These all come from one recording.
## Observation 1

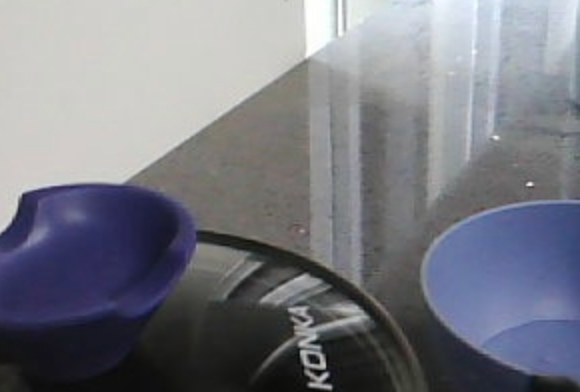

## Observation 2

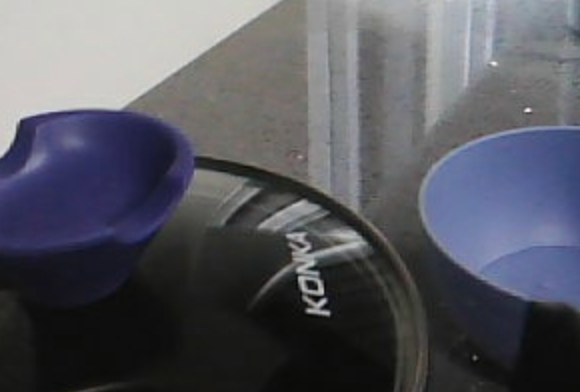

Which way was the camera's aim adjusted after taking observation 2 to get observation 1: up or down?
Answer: Up.
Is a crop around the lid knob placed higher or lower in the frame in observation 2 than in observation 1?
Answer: Higher.
